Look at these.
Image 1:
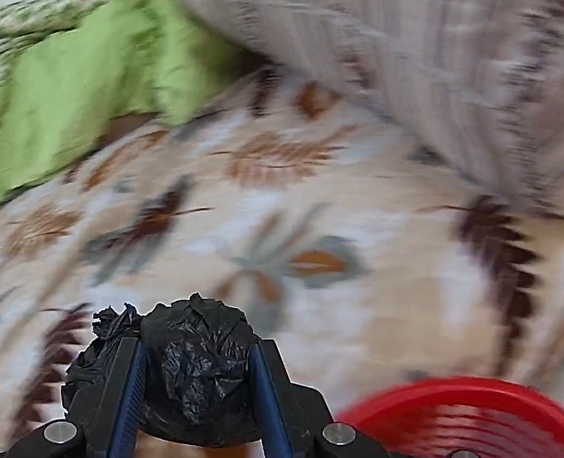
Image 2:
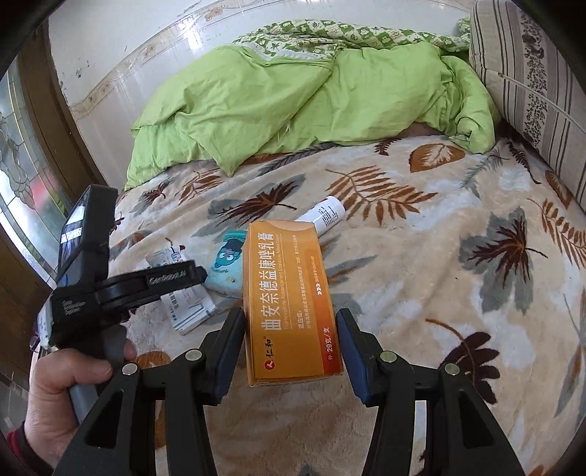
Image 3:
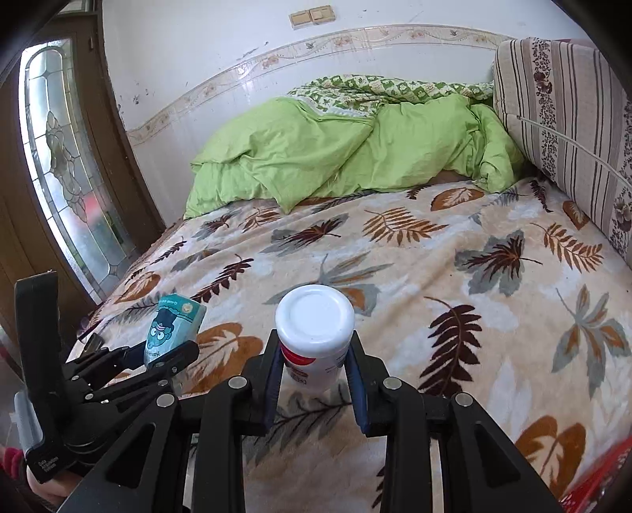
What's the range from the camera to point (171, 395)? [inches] 2.6
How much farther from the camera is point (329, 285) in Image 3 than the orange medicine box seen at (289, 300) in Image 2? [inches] 8.6
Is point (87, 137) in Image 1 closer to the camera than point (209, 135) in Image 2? Nope
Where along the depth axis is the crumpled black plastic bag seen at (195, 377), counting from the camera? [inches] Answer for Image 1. 4.7
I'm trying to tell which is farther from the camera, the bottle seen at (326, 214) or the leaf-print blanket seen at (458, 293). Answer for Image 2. bottle
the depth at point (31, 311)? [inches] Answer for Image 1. 15.0
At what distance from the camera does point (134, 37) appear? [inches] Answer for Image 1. 28.1
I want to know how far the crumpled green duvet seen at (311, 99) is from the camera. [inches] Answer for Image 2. 16.0
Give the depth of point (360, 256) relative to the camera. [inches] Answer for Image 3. 14.5
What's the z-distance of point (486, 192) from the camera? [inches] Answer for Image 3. 17.3
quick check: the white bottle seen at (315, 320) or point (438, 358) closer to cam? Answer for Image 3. white bottle seen at (315, 320)
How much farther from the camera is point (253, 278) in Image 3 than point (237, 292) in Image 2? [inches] 7.2
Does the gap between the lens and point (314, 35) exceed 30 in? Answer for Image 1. Nope
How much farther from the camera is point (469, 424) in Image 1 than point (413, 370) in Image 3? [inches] 1.4
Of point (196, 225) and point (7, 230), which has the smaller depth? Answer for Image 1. point (196, 225)
